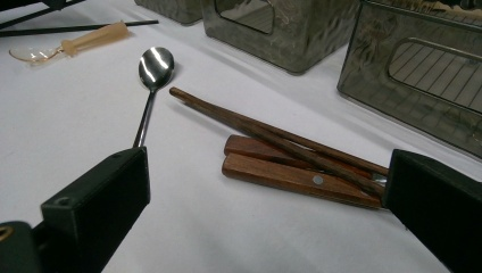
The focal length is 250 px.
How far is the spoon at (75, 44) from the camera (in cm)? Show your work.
True size ≈ 13.4 cm
Opposite edges: (17, 59), (128, 31)
Size in pixels = √((128 − 17)² + (59 − 31)²) = 114 px
Distance from the camera = focal length × true size ÷ size in pixels = 250 × 13.4 ÷ 114 = 29.4 cm
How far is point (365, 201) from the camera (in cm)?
14.3
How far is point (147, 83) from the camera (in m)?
0.24
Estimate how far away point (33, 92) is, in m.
0.25
